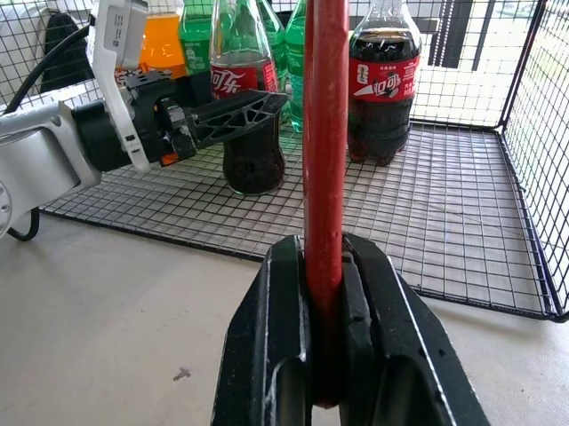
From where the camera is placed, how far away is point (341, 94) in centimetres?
6.2

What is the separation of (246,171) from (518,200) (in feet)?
0.718

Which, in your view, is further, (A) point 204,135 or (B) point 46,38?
(B) point 46,38

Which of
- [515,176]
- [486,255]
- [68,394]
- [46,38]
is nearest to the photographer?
[68,394]

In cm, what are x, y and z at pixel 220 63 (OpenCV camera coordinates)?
(-4.4, -10.8, 24.9)

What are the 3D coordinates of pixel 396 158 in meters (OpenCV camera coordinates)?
(0.110, -0.053, 0.338)

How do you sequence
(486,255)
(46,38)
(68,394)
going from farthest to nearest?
(46,38) → (486,255) → (68,394)

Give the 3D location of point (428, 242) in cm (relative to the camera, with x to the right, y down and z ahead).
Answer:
(10.2, 2.1, 24.5)

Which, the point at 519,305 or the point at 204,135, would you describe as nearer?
the point at 519,305

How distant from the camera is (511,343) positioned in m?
0.183

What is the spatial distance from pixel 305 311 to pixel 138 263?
216 millimetres

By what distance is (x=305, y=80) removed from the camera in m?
0.072

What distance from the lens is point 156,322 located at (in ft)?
0.686

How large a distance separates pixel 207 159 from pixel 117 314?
0.189m

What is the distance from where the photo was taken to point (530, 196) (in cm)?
27.6

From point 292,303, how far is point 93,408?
163mm

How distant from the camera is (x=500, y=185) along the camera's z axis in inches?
11.59

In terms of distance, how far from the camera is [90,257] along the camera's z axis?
0.258m

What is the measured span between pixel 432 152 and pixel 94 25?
0.299 meters

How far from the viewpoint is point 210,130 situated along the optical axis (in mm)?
243

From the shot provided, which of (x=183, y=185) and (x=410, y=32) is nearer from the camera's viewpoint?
(x=410, y=32)

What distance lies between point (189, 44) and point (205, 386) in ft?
1.070

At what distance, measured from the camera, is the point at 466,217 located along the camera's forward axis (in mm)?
264
